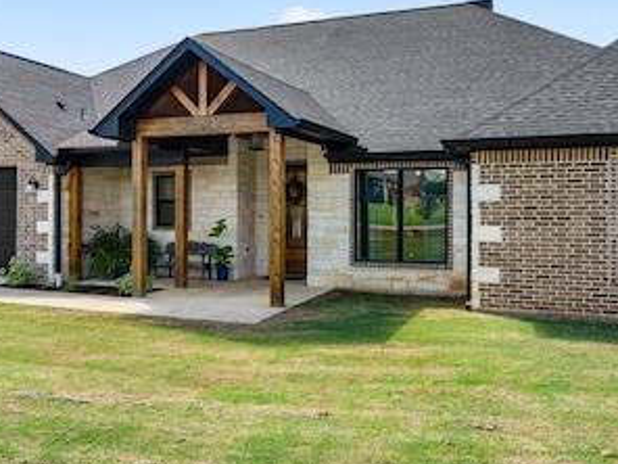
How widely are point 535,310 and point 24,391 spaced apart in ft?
24.2

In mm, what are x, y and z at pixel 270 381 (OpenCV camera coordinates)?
(-376, 1461, 6412)

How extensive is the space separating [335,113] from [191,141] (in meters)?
3.07

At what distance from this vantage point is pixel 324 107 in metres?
13.8

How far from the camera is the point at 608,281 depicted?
962 centimetres

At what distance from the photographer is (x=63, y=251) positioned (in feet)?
45.3

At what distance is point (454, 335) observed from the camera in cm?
857

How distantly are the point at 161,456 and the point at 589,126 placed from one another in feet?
25.5

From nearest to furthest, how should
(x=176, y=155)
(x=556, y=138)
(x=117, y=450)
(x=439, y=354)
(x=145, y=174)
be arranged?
(x=117, y=450), (x=439, y=354), (x=556, y=138), (x=145, y=174), (x=176, y=155)

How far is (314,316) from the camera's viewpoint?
9990mm

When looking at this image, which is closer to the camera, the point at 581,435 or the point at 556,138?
the point at 581,435

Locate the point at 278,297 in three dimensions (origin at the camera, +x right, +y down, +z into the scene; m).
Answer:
(-0.49, 1.08, 10.73)

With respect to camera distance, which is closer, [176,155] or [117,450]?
[117,450]

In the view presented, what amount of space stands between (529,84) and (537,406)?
915 centimetres

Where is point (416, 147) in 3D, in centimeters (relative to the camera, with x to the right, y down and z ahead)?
(201, -159, 1188)

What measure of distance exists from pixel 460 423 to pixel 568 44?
11641 millimetres

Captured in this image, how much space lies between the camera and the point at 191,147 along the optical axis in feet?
44.5

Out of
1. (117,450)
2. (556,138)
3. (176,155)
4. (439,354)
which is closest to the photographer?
(117,450)

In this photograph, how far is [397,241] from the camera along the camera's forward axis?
12.5 meters

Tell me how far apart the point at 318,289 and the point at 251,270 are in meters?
2.58

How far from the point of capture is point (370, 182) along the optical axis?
12637mm

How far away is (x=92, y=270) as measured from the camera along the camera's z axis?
14646 millimetres

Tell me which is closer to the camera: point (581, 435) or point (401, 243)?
point (581, 435)
